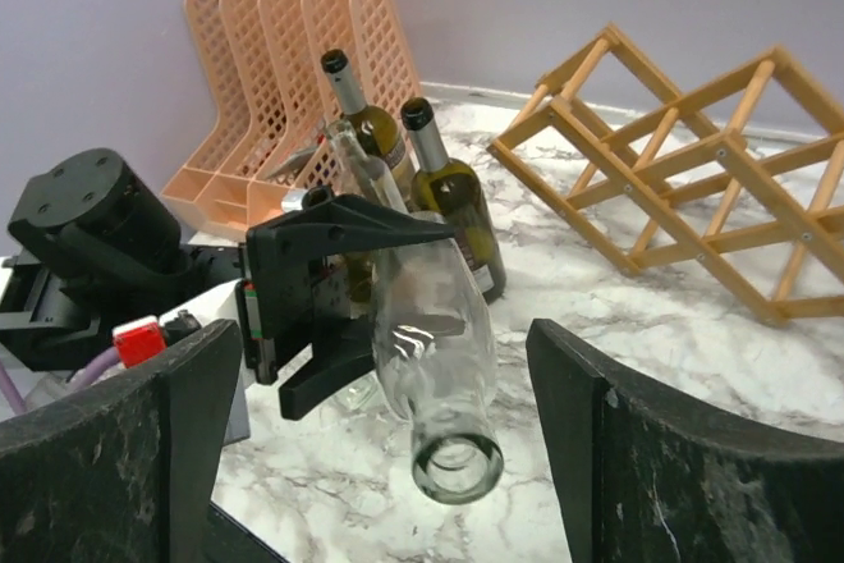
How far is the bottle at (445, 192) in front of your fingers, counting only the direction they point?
About 32.0 cm
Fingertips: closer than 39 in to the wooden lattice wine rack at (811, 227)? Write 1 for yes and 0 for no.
1
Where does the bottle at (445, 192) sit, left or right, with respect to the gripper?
Right
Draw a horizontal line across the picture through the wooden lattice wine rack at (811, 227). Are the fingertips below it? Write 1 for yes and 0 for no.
1
